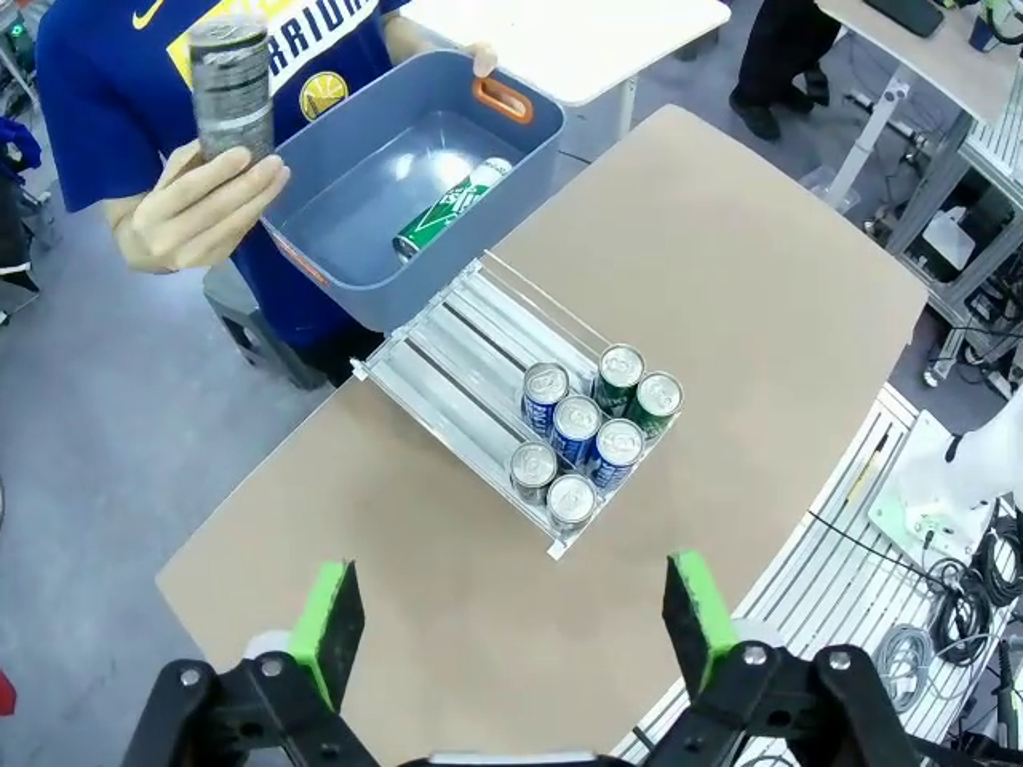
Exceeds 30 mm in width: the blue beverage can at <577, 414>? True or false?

True

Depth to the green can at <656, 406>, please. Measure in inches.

Depth: 24.1 in.

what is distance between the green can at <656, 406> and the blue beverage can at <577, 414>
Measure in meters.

Looks like 0.087 m.

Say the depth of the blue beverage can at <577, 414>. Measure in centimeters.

Approximately 61.1 cm.

